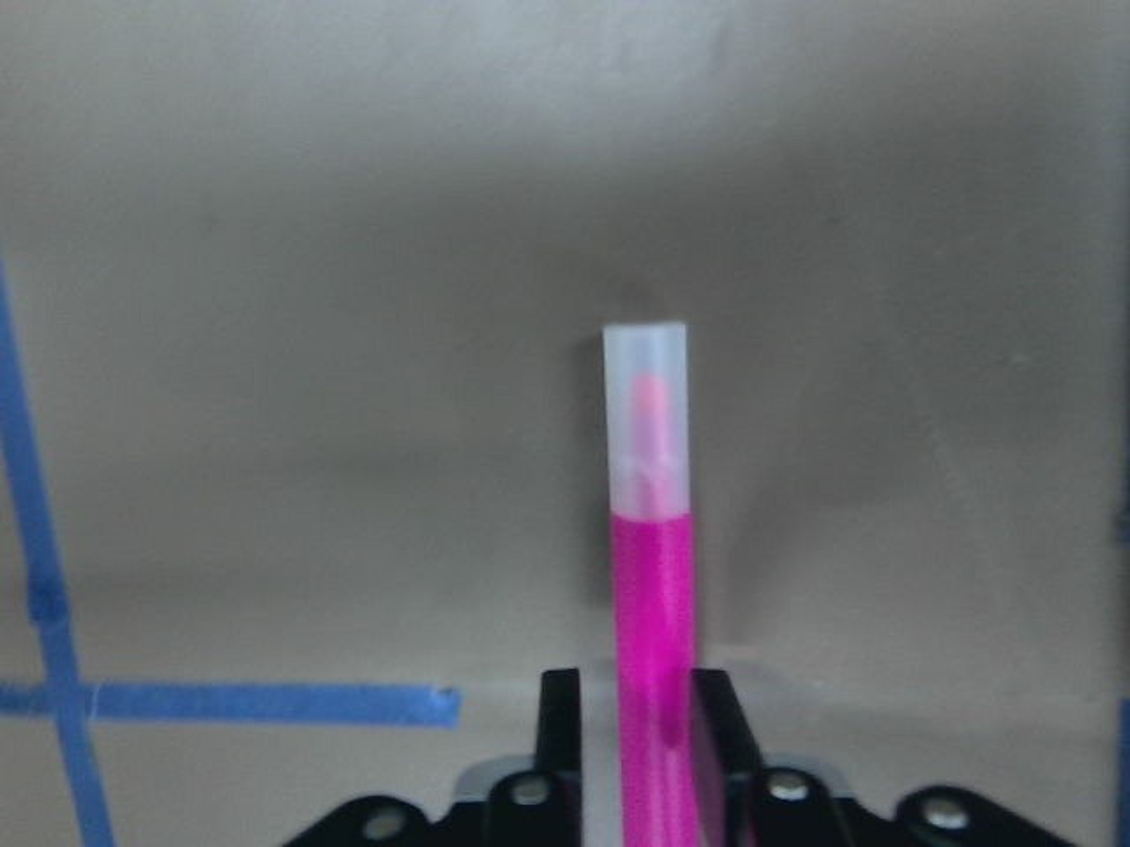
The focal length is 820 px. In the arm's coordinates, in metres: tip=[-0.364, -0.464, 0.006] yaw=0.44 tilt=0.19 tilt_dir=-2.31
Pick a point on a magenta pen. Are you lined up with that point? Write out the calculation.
Magenta pen: at (645, 353)
Spot straight below the gripper: (633, 719)
Error right in the picture ≈ 0.001 m
Error up in the picture ≈ 0.071 m
Picture right, in the arm's axes = (cos(yaw), sin(yaw)) = (cos(0.44), sin(0.44)) = (0.905, 0.426)
Picture up, in the arm's axes = (-sin(yaw), cos(yaw)) = (-0.426, 0.905)
Move = error right × picture right + error up × picture up = 0.001 × (0.905, 0.426) + 0.071 × (-0.426, 0.905) = (-0.029, 0.065) m
New position = tip + move = (-0.364, -0.464) + (-0.029, 0.065) = (-0.393, -0.399) m
Length of the move = √((-0.029)² + 0.065²) = 0.071 m
Lined up (within 0.02 m)? 0.071 ≥ 0.02, so no
